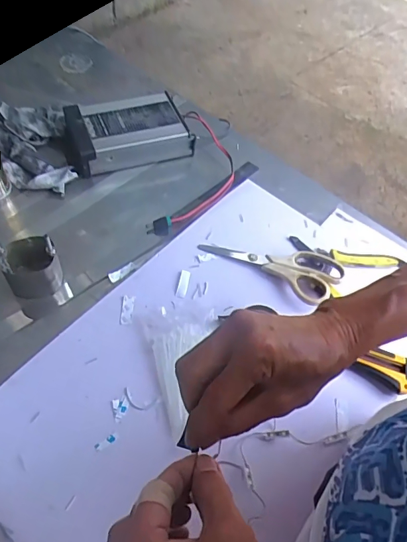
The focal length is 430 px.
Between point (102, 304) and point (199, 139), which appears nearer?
point (102, 304)

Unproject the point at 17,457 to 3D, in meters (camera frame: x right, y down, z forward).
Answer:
(-0.180, 0.180, 0.418)

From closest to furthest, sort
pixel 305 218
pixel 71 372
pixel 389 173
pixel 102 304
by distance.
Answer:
1. pixel 71 372
2. pixel 102 304
3. pixel 305 218
4. pixel 389 173

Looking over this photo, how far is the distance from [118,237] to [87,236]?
0.135 feet

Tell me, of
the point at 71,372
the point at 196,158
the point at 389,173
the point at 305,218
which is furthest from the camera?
the point at 389,173

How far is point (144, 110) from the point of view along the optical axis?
69.8 centimetres

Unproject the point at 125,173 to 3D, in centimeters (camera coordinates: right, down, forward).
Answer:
(-12.2, -15.2, 67.8)

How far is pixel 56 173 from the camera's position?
0.64 meters

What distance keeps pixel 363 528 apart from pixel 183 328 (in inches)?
11.32

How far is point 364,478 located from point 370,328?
0.10 m

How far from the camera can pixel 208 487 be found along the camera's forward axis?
0.27 meters

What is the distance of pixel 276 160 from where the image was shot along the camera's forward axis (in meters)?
0.69

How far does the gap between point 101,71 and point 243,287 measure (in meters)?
0.57

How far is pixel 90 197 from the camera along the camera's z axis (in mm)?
660

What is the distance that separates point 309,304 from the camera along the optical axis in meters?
0.54

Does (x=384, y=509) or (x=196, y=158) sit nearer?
(x=384, y=509)

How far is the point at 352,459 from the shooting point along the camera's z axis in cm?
30.5

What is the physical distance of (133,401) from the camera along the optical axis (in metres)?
0.46

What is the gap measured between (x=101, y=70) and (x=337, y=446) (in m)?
0.78

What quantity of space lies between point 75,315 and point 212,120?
432 mm

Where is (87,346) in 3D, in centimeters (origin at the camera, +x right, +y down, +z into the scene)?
(-13.3, 8.6, 49.6)

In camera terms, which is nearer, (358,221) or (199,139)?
(358,221)

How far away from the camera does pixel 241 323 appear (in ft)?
0.94
